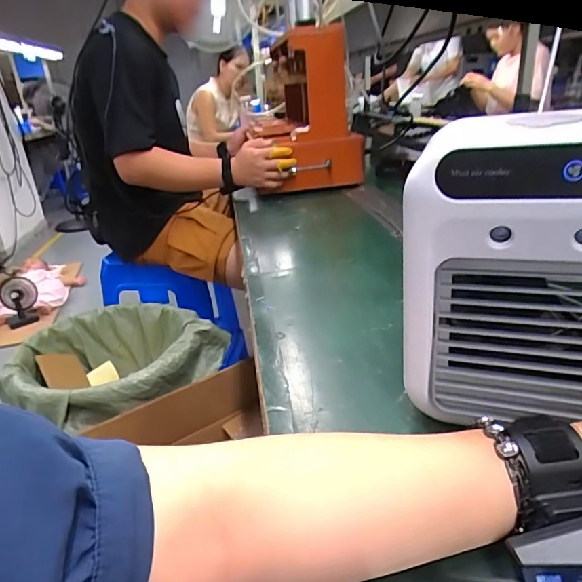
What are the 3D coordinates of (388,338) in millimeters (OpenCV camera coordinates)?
(104, 51, 485)

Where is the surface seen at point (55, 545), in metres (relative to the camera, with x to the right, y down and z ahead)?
(-0.077, 0.083, 0.148)

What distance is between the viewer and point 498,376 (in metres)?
0.311

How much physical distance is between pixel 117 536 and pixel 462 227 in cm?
23.8

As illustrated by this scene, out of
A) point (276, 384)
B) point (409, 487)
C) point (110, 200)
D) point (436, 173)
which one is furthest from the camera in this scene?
point (110, 200)

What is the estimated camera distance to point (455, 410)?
327 mm

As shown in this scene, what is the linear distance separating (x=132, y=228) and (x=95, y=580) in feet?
4.117

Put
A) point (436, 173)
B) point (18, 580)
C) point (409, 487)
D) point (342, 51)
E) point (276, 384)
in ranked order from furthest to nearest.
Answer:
1. point (342, 51)
2. point (276, 384)
3. point (436, 173)
4. point (409, 487)
5. point (18, 580)

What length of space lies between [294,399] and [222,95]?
2440 millimetres

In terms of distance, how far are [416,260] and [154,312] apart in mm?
1152

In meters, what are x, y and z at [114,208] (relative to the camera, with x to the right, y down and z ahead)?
(-0.498, -0.232, 1.273)

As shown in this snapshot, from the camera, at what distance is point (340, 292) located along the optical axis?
603 mm

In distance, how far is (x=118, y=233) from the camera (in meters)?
1.364

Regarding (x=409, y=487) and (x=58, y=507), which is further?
(x=409, y=487)

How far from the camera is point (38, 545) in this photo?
14.4 centimetres

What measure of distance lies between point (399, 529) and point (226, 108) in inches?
106.39

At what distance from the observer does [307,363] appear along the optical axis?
1.493ft

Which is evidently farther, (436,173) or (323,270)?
(323,270)

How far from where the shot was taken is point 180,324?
1.220 m

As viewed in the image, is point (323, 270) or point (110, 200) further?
point (110, 200)

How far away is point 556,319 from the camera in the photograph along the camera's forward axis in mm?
290

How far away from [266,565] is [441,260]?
20.3cm

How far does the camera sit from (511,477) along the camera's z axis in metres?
0.246
